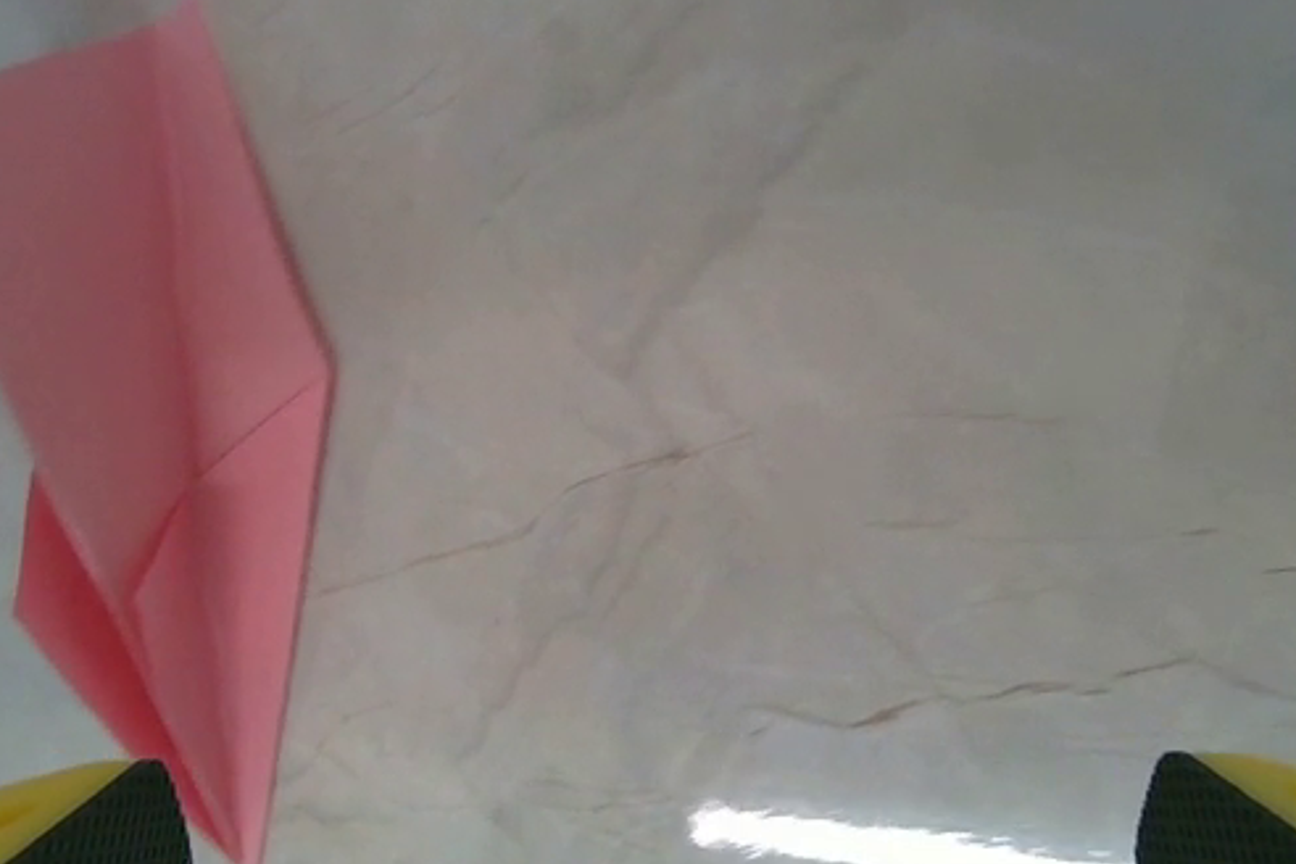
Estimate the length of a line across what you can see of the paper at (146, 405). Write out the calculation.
Real size ≈ 17.3 cm
Opposite edges: (35, 62), (271, 788)
Apparent size = √((271 − 35)² + (788 − 62)²) = 763 px
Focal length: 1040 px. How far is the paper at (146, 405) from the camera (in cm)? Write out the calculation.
Depth = focal length × real size / apparent size = 1040 × 17.3 / 763 = 23.6 cm
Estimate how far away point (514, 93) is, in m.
0.19
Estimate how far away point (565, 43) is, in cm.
18.1
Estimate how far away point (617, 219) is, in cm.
17.9
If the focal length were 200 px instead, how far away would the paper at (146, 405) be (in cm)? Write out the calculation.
Depth = focal length × real size / apparent size = 200 × 17.3 / 763 = 4.5 cm
